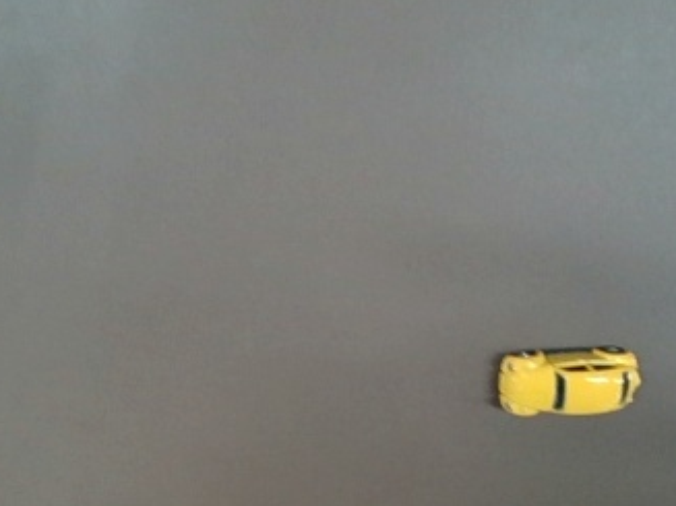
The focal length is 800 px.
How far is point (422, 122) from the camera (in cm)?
55.5
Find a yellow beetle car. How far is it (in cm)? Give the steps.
Position in the image: (561, 378)
Edge pixels: (498, 383), (639, 379)
Apparent size = √((639 − 498)² + (383 − 379)²) = 141 px
Actual size ≈ 10.4 cm
Distance = focal length × actual size / apparent size = 800 × 10.4 / 141 = 59.0 cm
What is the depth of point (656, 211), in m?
0.583
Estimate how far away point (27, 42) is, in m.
0.527
